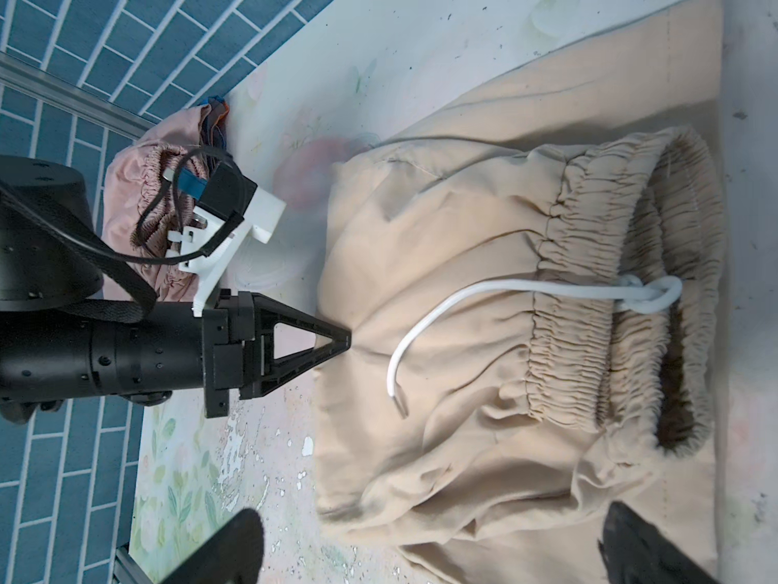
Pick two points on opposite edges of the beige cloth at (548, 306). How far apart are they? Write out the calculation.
Real span: about 24.2 cm
Edges: (319, 301), (713, 311)
Span in the image = sqrt((713 - 319)^2 + (311 - 301)^2) = 394 px
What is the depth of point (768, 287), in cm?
15.8
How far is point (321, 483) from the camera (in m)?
0.264
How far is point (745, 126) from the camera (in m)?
0.169
